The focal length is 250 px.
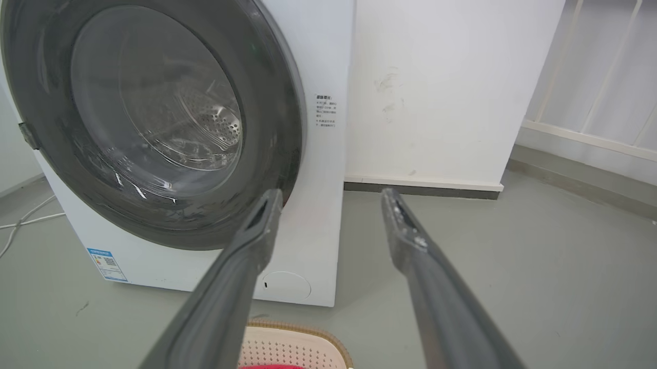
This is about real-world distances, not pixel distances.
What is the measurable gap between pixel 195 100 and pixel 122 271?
530 mm

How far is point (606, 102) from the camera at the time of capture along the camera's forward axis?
1156 mm

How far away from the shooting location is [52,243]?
2.773ft

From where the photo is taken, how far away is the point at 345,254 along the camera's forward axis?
0.841 meters

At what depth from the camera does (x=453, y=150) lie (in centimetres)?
104.3

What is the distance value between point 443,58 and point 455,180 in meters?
0.503

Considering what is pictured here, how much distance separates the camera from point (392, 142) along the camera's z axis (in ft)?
3.480

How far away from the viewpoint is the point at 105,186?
18.71 inches

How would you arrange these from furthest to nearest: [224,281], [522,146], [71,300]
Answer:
[522,146], [71,300], [224,281]

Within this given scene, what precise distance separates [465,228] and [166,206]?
3.211 ft

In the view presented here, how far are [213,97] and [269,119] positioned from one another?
0.483 ft

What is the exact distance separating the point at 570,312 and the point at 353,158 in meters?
0.842

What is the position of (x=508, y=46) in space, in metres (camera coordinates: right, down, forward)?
(0.629, -0.468, 0.847)

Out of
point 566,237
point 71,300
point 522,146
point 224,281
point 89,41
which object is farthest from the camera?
point 522,146

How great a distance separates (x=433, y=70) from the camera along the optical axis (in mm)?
912

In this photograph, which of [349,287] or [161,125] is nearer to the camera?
[161,125]

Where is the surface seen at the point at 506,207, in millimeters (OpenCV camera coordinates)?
(786, 112, 1085)

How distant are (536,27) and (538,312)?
2.930ft

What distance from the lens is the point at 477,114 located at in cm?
96.9

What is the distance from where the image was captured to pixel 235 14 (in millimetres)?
291

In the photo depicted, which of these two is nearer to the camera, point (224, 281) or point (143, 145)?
point (224, 281)

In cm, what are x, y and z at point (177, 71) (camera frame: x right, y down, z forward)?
(-24.6, -18.3, 41.3)

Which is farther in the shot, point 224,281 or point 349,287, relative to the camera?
point 349,287
